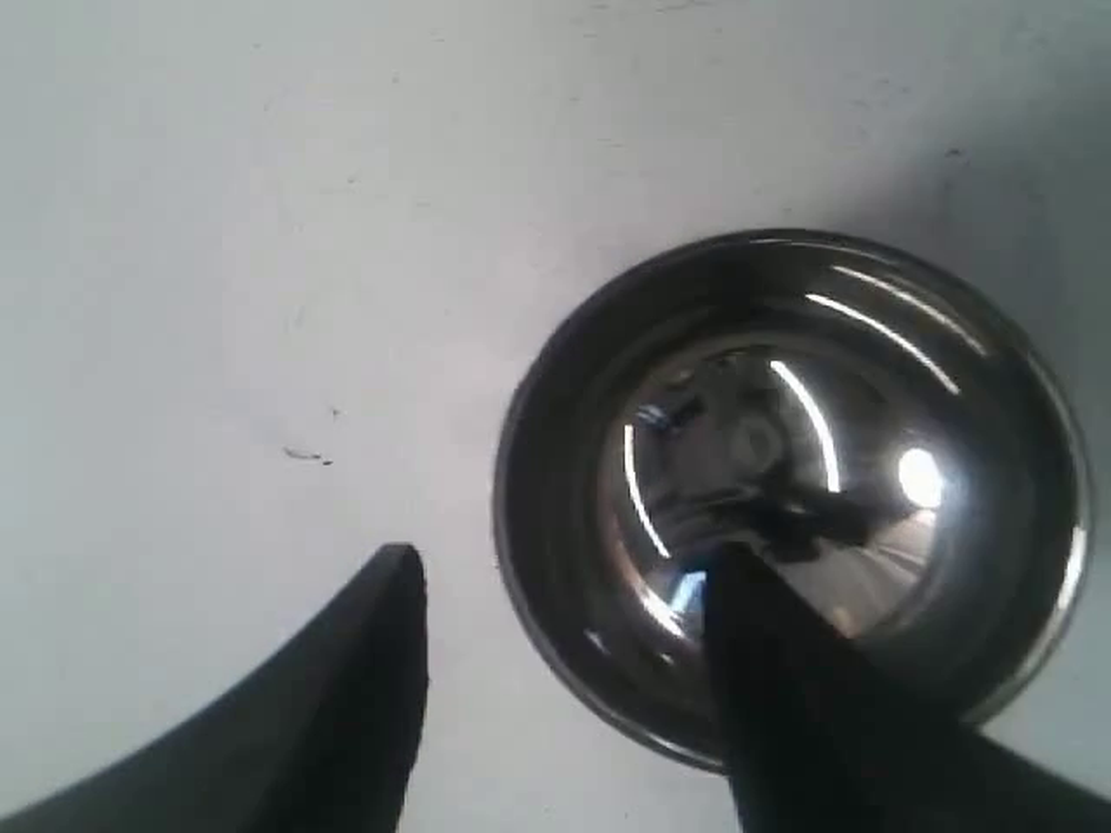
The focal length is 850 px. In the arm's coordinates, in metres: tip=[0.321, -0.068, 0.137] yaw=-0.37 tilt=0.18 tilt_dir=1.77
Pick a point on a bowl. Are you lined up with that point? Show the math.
Bowl: at (816, 401)
Spot straight below the gripper: (591, 454)
Gap right in the image ≈ 0.049 m
Gap up in the image ≈ 0.012 m
Image right, in the arm's axes = (cos(yaw), sin(yaw)) = (cos(-0.37), sin(-0.37)) = (0.932, -0.362)
Image up, in the arm's axes = (-sin(yaw), cos(yaw)) = (0.362, 0.932)
Move = gap right · image right + gap up · image up = 0.049 · (0.932, -0.362) + 0.012 · (0.362, 0.932) = (0.050, -0.007) m
Target = tip + move = (0.321, -0.068) + (0.050, -0.007) = (0.371, -0.075) m
Length of the move = √(0.050² + (-0.007)²) = 0.050 m
Lined up (within 0.02 m)? 0.050 ≥ 0.02, so no
